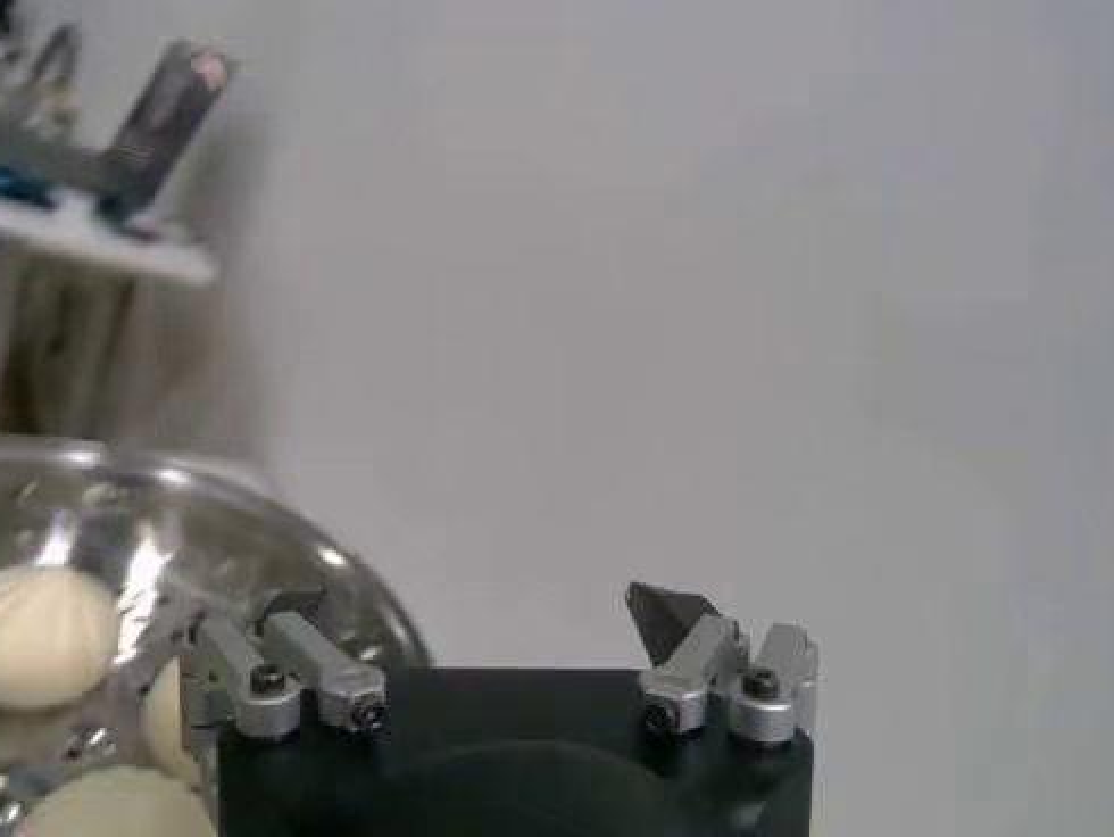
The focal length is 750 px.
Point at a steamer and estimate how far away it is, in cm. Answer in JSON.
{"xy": [287, 569], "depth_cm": 43.7}
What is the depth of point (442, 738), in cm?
14.1
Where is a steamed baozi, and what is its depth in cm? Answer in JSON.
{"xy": [30, 633], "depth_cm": 32.8}
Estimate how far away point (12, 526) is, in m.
0.413
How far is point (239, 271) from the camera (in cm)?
115.7
